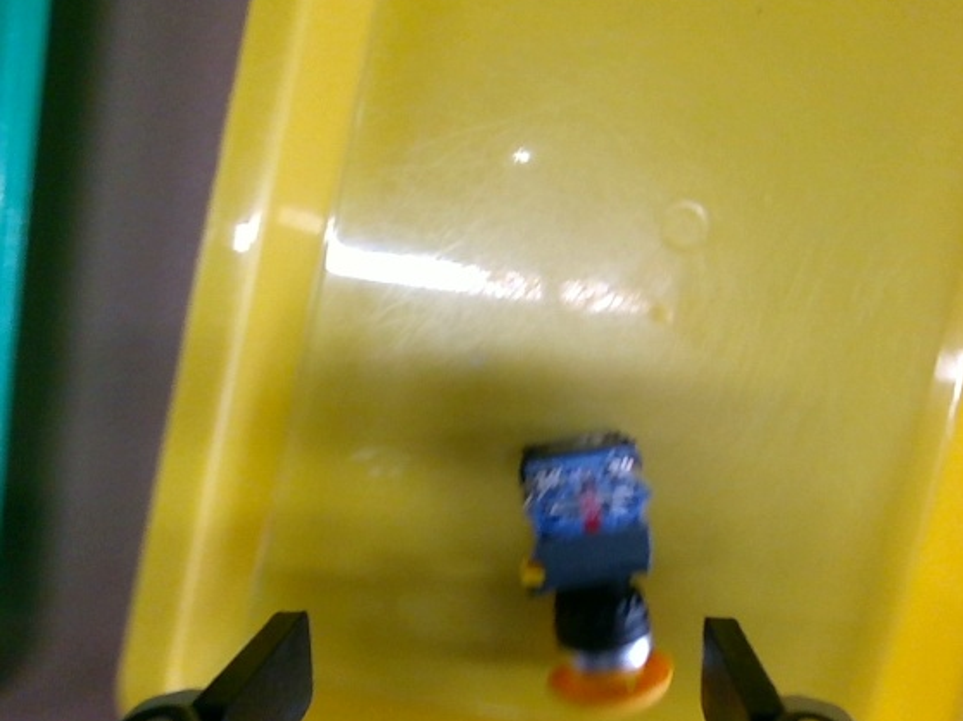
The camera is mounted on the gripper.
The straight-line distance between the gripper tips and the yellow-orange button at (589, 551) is 0.038 meters.
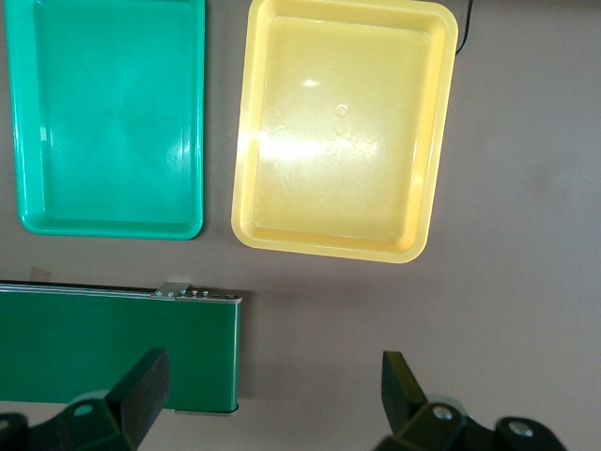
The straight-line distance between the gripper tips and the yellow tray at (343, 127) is 0.391 meters.
